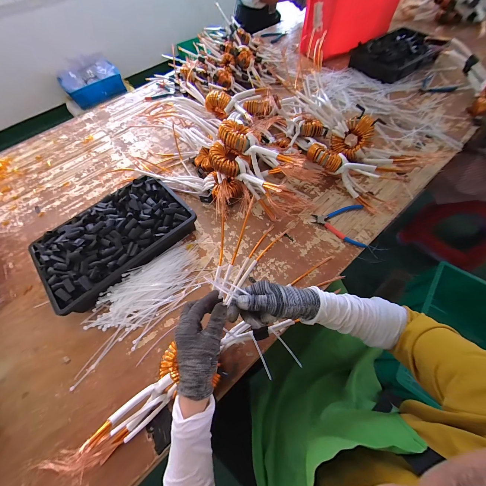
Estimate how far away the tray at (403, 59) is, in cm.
90.6
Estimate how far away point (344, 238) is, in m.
0.565
